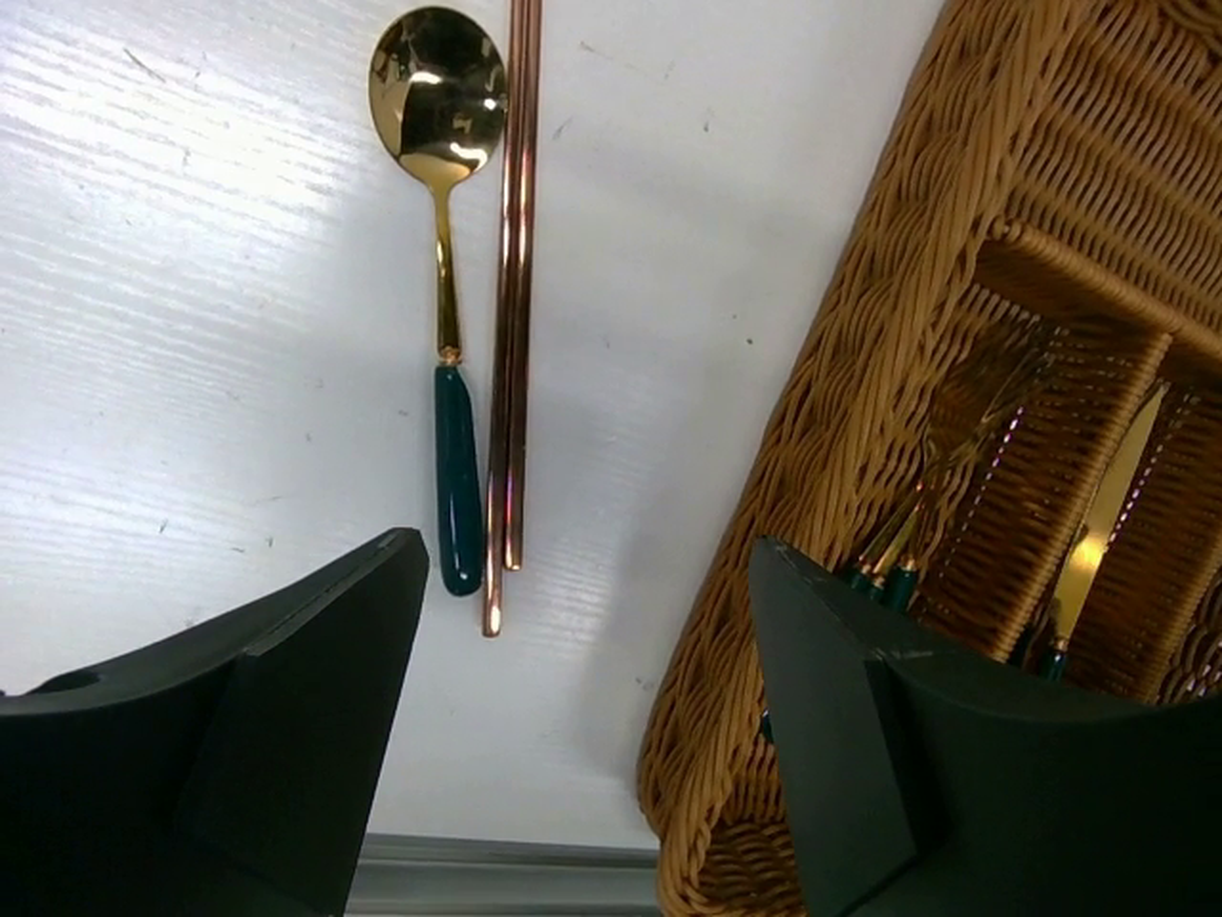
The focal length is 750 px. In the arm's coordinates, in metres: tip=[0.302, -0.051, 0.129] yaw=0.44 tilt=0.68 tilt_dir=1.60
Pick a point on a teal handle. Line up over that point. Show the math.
Teal handle: pixel (461, 505)
Where the gripper would land: (491, 427)
Offset right in the picture ~ -0.012 m
Offset up in the picture ~ -0.025 m
Picture right, in the arm's axes = (cos(yaw), sin(yaw)) = (cos(0.44), sin(0.44)) = (0.905, 0.426)
Picture up, in the arm's axes = (-sin(yaw), cos(yaw)) = (-0.426, 0.905)
Move = offset right * picture right + offset up * picture up = -0.012 * (0.905, 0.426) + (-0.025) * (-0.426, 0.905) = (0.000, -0.028) m
Target = tip + move = (0.302, -0.051) + (0.000, -0.028) = (0.302, -0.079) m
Length of the move = sqrt(0.000**2 + (-0.028)**2) = 0.028 m
Lined up before moving (within 0.02 m)? 0.028 >= 0.02, so no
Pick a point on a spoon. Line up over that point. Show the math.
Spoon: pixel (434, 67)
Where the gripper would land: (491, 427)
Offset right in the picture ~ -0.015 m
Offset up in the picture ~ 0.103 m
Picture right, in the arm's axes = (cos(yaw), sin(yaw)) = (cos(0.44), sin(0.44)) = (0.905, 0.426)
Picture up, in the arm's axes = (-sin(yaw), cos(yaw)) = (-0.426, 0.905)
Move = offset right * picture right + offset up * picture up = -0.015 * (0.905, 0.426) + 0.103 * (-0.426, 0.905) = (-0.057, 0.087) m
Target = tip + move = (0.302, -0.051) + (-0.057, 0.087) = (0.245, 0.036) m
Length of the move = sqrt((-0.057)**2 + 0.087**2) = 0.104 m
Lined up before moving (within 0.02 m)? 0.104 >= 0.02, so no
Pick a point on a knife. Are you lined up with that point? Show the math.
Knife: pixel (1110, 505)
Where the gripper would land: (491, 427)
Offset right in the picture ~ 0.266 m
Offset up in the picture ~ -0.048 m
Picture right, in the arm's axes = (cos(yaw), sin(yaw)) = (cos(0.44), sin(0.44)) = (0.905, 0.426)
Picture up, in the arm's axes = (-sin(yaw), cos(yaw)) = (-0.426, 0.905)
Move = offset right * picture right + offset up * picture up = 0.266 * (0.905, 0.426) + (-0.048) * (-0.426, 0.905) = (0.261, 0.070) m
Target = tip + move = (0.302, -0.051) + (0.261, 0.070) = (0.563, 0.019) m
Length of the move = sqrt(0.261**2 + 0.070**2) = 0.270 m
Lined up (within 0.02 m)? 0.270 >= 0.02, so no
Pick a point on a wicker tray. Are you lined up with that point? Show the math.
Wicker tray: pixel (1041, 201)
Where the gripper would land: (491, 427)
Offset right in the picture ~ 0.215 m
Offset up in the picture ~ 0.078 m
Picture right, in the arm's axes = (cos(yaw), sin(yaw)) = (cos(0.44), sin(0.44)) = (0.905, 0.426)
Picture up, in the arm's axes = (-sin(yaw), cos(yaw)) = (-0.426, 0.905)
Move = offset right * picture right + offset up * picture up = 0.215 * (0.905, 0.426) + 0.078 * (-0.426, 0.905) = (0.161, 0.162) m
Target = tip + move = (0.302, -0.051) + (0.161, 0.162) = (0.463, 0.111) m
Length of the move = sqrt(0.161**2 + 0.162**2) = 0.228 m
Lined up (within 0.02 m)? 0.228 >= 0.02, so no
